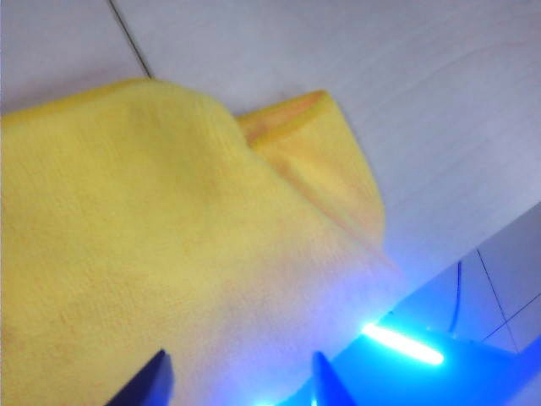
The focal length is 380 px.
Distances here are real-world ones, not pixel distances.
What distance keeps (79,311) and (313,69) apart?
6.34 inches

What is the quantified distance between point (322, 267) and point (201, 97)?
0.351ft

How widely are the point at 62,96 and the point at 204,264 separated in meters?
0.097

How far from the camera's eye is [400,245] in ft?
0.731

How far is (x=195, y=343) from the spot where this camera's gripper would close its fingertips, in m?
0.101

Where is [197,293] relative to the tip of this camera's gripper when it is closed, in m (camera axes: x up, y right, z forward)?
(-0.005, -0.030, 0.090)

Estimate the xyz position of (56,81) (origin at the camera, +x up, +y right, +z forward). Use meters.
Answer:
(0.052, -0.095, 0.165)

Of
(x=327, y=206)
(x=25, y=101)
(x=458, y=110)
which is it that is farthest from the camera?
(x=458, y=110)

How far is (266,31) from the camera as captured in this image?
19.4 cm

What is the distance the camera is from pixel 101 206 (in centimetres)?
16.9

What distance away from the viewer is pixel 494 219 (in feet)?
0.801

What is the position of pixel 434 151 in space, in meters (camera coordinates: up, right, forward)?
(0.031, 0.093, 0.229)

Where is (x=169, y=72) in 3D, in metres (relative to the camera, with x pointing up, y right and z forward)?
(0.061, -0.051, 0.180)

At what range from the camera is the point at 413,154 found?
0.735 ft

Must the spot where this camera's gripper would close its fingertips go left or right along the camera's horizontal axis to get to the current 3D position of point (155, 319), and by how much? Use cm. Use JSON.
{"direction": "left", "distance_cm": 4.8}

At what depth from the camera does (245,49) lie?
191 mm

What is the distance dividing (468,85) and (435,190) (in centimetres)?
6.9

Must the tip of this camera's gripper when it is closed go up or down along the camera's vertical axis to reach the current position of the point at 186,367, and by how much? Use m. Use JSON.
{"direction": "down", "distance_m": 0.041}

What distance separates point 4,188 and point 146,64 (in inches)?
3.12

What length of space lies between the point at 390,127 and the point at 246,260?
4.37 inches

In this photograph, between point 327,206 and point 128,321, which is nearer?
point 128,321

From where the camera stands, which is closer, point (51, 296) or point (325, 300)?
point (51, 296)

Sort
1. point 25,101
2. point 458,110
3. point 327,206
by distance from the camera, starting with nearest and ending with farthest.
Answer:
point 25,101 → point 327,206 → point 458,110

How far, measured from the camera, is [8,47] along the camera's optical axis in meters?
0.159

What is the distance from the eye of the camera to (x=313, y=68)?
203 millimetres

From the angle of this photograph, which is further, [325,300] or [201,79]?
[325,300]

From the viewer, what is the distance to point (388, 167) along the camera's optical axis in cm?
21.9
